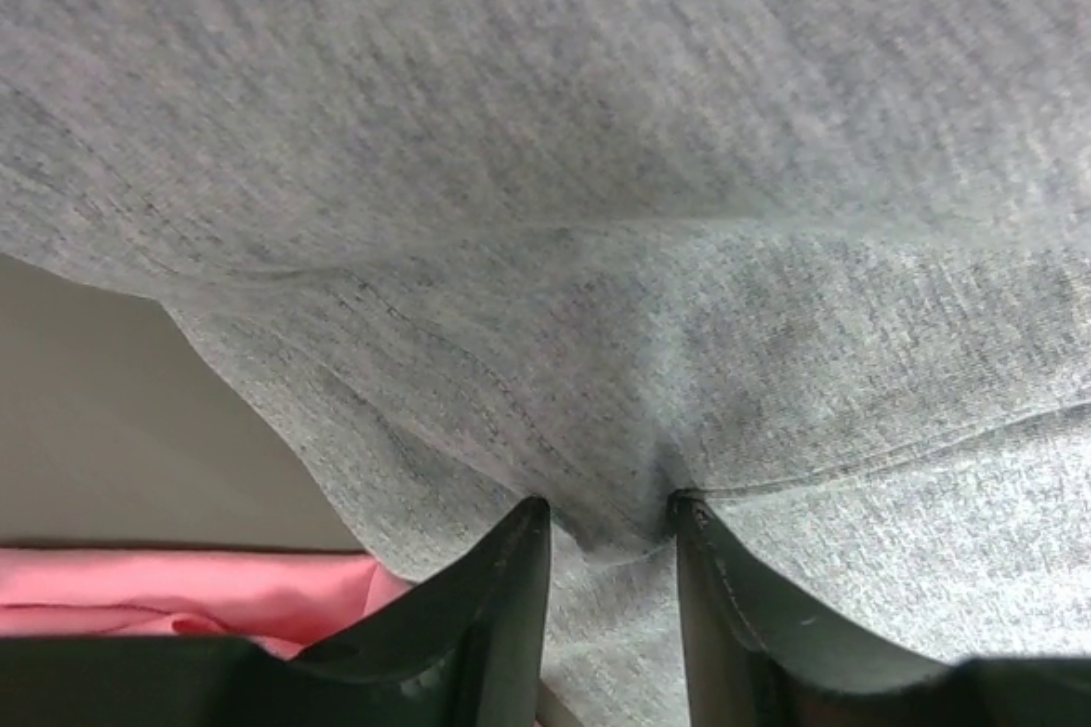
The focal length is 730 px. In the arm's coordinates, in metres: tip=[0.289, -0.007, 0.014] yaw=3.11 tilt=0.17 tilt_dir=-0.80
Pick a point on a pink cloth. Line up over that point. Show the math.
Pink cloth: pixel (287, 601)
Spot straight below the gripper: (608, 514)
Offset right in the picture ≈ -0.081 m
Offset up in the picture ≈ -0.040 m
Picture right, in the arm's axes = (cos(yaw), sin(yaw)) = (cos(3.11), sin(3.11)) = (-1.000, 0.032)
Picture up, in the arm's axes = (-sin(yaw), cos(yaw)) = (-0.032, -1.000)
Move = offset right × picture right + offset up × picture up = -0.081 × (-1.000, 0.032) + (-0.040) × (-0.032, -1.000) = (0.082, 0.037) m
New position = tip + move = (0.289, -0.007) + (0.082, 0.037) = (0.371, 0.030) m
Length of the move = √(0.082² + 0.037²) = 0.090 m
Lined up before moving (within 0.02 m)? 0.090 ≥ 0.02, so no
